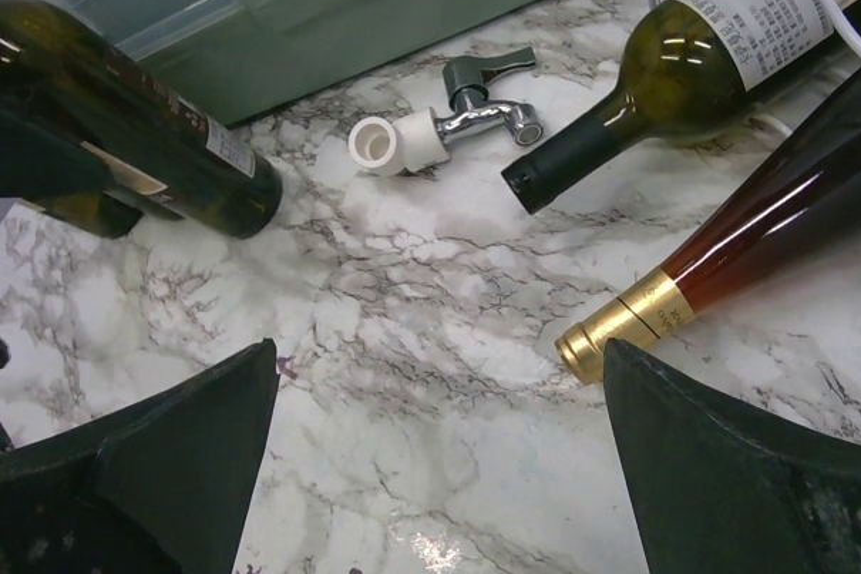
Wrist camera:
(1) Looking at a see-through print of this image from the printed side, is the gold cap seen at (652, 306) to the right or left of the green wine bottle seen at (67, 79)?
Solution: right
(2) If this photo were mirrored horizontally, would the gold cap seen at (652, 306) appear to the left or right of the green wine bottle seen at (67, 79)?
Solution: left
